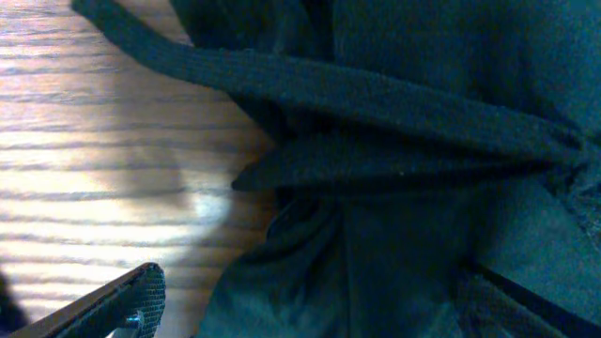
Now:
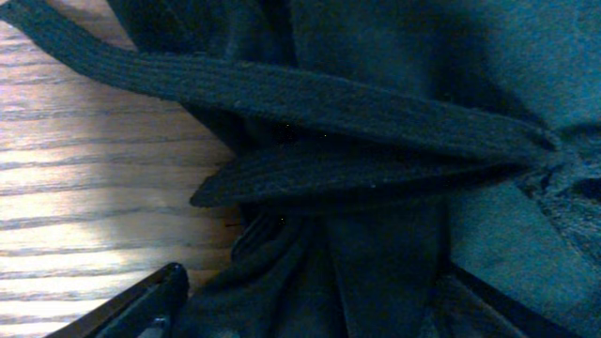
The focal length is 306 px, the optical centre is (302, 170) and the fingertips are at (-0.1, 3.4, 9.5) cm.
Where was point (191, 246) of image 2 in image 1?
[227, 226]
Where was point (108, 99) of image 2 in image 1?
[163, 89]
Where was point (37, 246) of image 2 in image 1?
[94, 217]
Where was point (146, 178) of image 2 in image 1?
[193, 162]
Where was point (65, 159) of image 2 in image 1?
[121, 141]
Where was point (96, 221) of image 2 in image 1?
[145, 198]
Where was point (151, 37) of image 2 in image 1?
[206, 34]
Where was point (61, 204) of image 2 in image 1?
[116, 181]
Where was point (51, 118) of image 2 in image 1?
[111, 104]
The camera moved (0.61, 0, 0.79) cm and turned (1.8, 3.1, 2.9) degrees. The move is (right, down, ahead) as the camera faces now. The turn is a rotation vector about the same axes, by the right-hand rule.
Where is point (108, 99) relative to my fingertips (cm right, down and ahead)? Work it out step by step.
Match in image 1: (163, 89)
Lens distortion: small
Corrected for the turn = (163, 89) rotated by (-1.8, -3.1, -2.9) degrees = (140, 105)
Disparity in x = 140 - 108 = 32 px
Pixels from centre = 140 - 302 = -162 px
Depth = (focal length * move right - pixels from centre * move ahead) / disparity = (306 * 0.61 - (-162) * 0.79) / 32 = (186.66 - (-127.98)) / 32 = 314.64 / 32 = 9.8 cm
Right of the camera = (x - centre x) * depth / focal length = (108 - 302) * 9.8 / 306 = -6.2 cm
Down from the camera = (y - centre y) * depth / focal length = (99 - 170) * 9.8 / 306 = -2.3 cm
Offset = (right, down, depth) - fingertips = (-6.2, -2.3, 9.8) - (-0.1, 3.4, 9.5) = (-6.1, -5.7, 0.3) cm
Between the fingers? no
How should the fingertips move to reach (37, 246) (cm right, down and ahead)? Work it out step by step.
Match in image 1: (94, 217)
Lens distortion: small
Corrected for the turn = (94, 217) rotated by (-1.8, -3.1, -2.9) degrees = (71, 240)
Disparity in x = 71 - 37 = 34 px
Pixels from centre = 71 - 302 = -231 px
Depth = (focal length * move right - pixels from centre * move ahead) / disparity = (306 * 0.61 - (-231) * 0.79) / 34 = (186.66 - (-182.49)) / 34 = 369.15 / 34 = 10.9 cm
Right of the camera: about -9.6 cm
Down from the camera: about 2.8 cm
Offset = (right, down, depth) - fingertips = (-9.6, 2.8, 10.9) - (-0.1, 3.4, 9.5) = (-9.5, -0.6, 1.4) cm
Between the fingers? no
